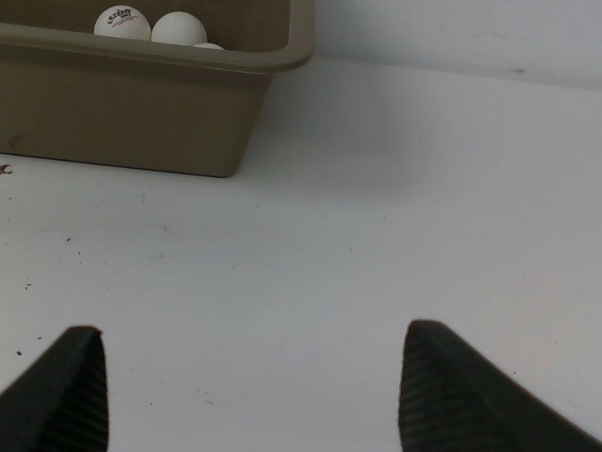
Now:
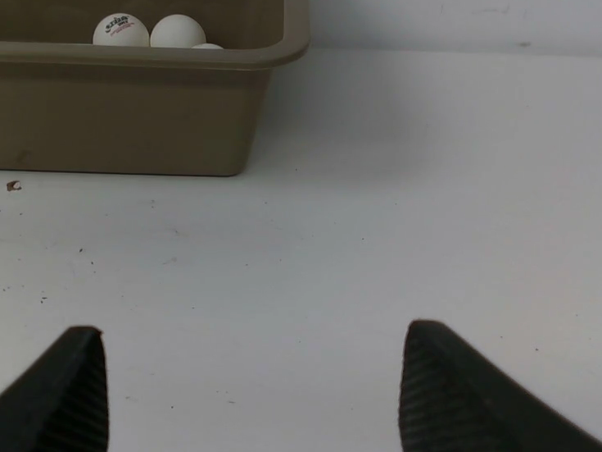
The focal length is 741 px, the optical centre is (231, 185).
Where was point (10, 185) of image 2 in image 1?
[1, 169]
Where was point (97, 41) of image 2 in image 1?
[98, 31]
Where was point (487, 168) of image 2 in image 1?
[477, 189]
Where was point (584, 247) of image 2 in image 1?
[567, 274]
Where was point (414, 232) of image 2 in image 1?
[402, 247]
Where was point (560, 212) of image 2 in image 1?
[546, 238]
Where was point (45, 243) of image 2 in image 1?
[33, 229]
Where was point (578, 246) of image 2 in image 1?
[561, 273]
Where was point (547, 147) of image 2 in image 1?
[537, 173]
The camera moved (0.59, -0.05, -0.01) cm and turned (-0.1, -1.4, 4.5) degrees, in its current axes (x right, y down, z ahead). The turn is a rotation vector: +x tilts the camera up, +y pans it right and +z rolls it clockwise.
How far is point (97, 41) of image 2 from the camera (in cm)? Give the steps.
Same point in image 1: (98, 31)
Lens distortion: small
With the camera's turn undone = (98, 31) rotated by (0.1, 1.4, -4.5) degrees = (105, 40)
Disparity in x = 105 - 97 = 8 px, too small to triangulate
Depth ≈ 50.8 cm
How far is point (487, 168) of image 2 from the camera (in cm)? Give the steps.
Same point in image 1: (477, 189)
Lens distortion: small
With the camera's turn undone = (477, 189) rotated by (0.1, 1.4, -4.5) degrees = (497, 168)
Disparity in x = 497 - 487 = 10 px
Pixels from centre = 497 - 231 = 266 px
Depth = (focal length · move right - pixels from centre · move ahead) / disparity = (741 · 0.59 - 266 · (-0.01)) / 10 = (437.19 - (-2.66)) / 10 = 439.85 / 10 = 44.0 cm
